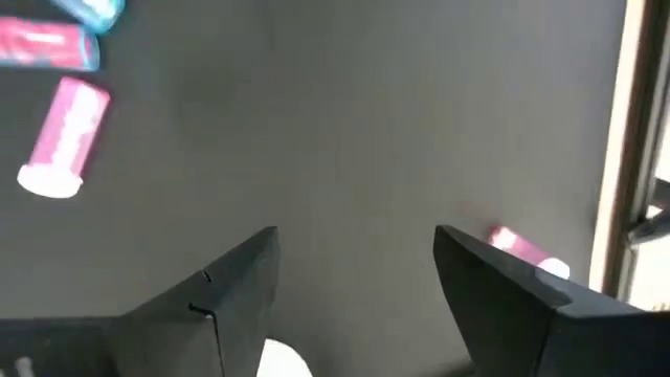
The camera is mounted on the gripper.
Check the length of the pink bottle at (49,176). Answer: 7 cm
